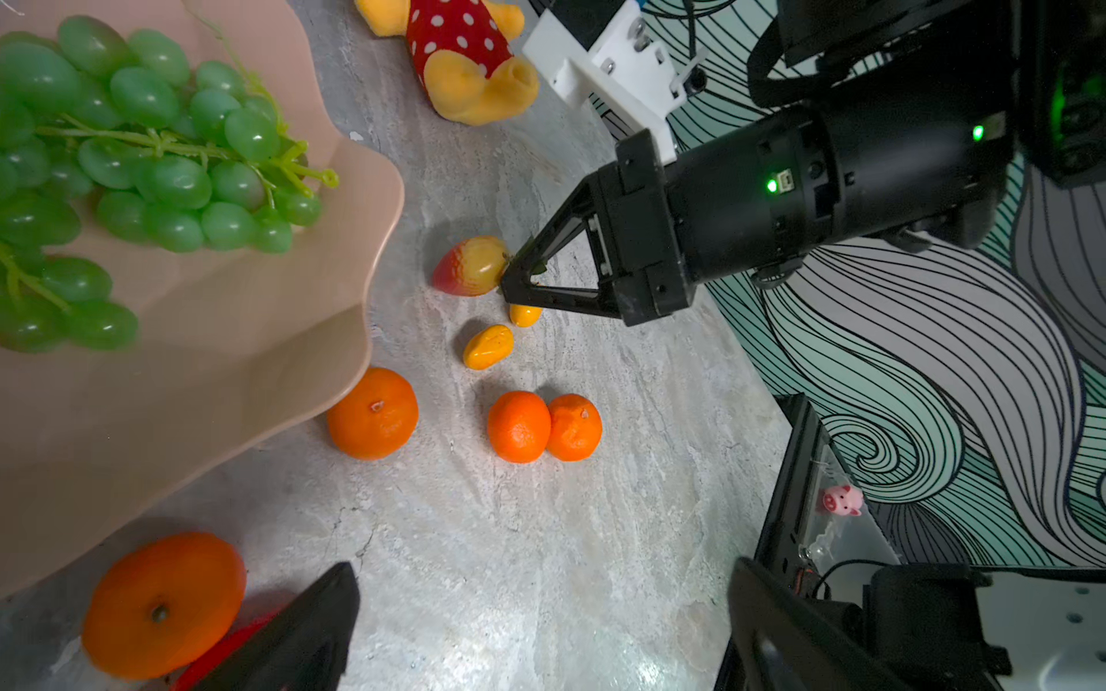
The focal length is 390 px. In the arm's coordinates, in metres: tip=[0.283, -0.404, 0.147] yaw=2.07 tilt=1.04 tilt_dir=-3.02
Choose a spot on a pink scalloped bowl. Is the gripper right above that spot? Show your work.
Pink scalloped bowl: pixel (239, 359)
Spot straight below the gripper: (396, 573)
Error right in the image ≈ -0.085 m
Error up in the image ≈ 0.077 m
Image right, in the arm's axes = (cos(yaw), sin(yaw)) = (cos(2.07), sin(2.07)) = (-0.479, 0.878)
Image up, in the arm's axes = (-sin(yaw), cos(yaw)) = (-0.878, -0.479)
Move = error right · image right + error up · image up = -0.085 · (-0.479, 0.878) + 0.077 · (-0.878, -0.479) = (-0.027, -0.112) m
New position = tip + move = (0.283, -0.404) + (-0.027, -0.112) = (0.256, -0.516) m
Length of the move = √((-0.027)² + (-0.112)²) = 0.115 m
Lined up (within 0.02 m)? 0.115 ≥ 0.02, so no
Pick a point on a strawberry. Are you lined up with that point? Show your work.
Strawberry: pixel (470, 266)
Spot straight below the gripper: (396, 573)
Error right in the image ≈ 0.005 m
Error up in the image ≈ 0.147 m
Image right, in the arm's axes = (cos(yaw), sin(yaw)) = (cos(2.07), sin(2.07)) = (-0.479, 0.878)
Image up, in the arm's axes = (-sin(yaw), cos(yaw)) = (-0.878, -0.479)
Move = error right · image right + error up · image up = 0.005 · (-0.479, 0.878) + 0.147 · (-0.878, -0.479) = (-0.131, -0.066) m
New position = tip + move = (0.283, -0.404) + (-0.131, -0.066) = (0.152, -0.470) m
Length of the move = √((-0.131)² + (-0.066)²) = 0.147 m
Lined up (within 0.02 m)? 0.147 ≥ 0.02, so no
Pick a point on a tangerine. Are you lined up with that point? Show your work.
Tangerine: pixel (162, 603)
Spot straight below the gripper: (396, 573)
Error right in the image ≈ -0.083 m
Error up in the image ≈ -0.007 m
Image right, in the arm's axes = (cos(yaw), sin(yaw)) = (cos(2.07), sin(2.07)) = (-0.479, 0.878)
Image up, in the arm's axes = (-sin(yaw), cos(yaw)) = (-0.878, -0.479)
Move = error right · image right + error up · image up = -0.083 · (-0.479, 0.878) + (-0.007) · (-0.878, -0.479) = (0.046, -0.070) m
New position = tip + move = (0.283, -0.404) + (0.046, -0.070) = (0.329, -0.474) m
Length of the move = √(0.046² + (-0.070)²) = 0.084 m
Lined up (within 0.02 m)? 0.084 ≥ 0.02, so no
